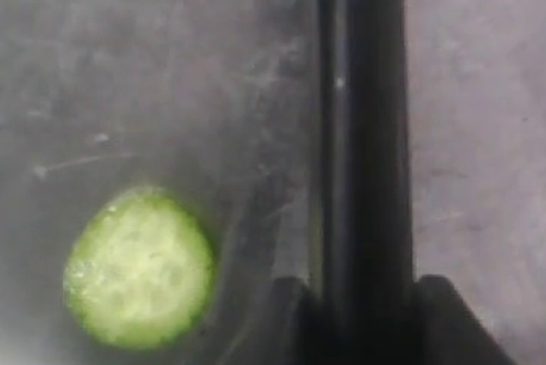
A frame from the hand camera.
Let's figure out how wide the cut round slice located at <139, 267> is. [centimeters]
2.7 cm
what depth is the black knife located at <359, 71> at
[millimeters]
109 mm
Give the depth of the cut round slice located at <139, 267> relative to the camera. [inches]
5.0 in
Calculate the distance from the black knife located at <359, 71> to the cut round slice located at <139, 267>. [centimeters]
5.1 cm
